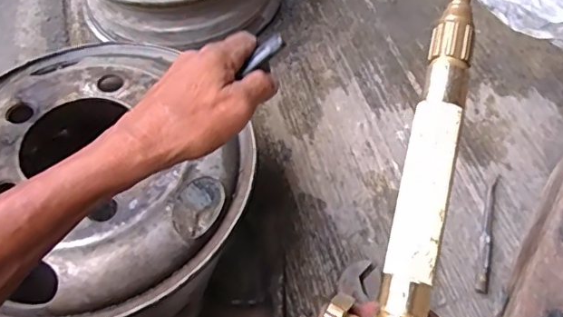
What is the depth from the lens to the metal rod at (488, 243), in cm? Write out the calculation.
Opposite edges: (494, 176), (481, 294)
Real size across the line of sight: about 18.1 cm
Size in the image = sqrt((494 - 481)^2 + (294 - 176)^2) = 119 px
Focal length: about 520 px
Distance from the camera = focal length * real size / size in the image = 520 * 18.1 / 119 = 79.1 cm
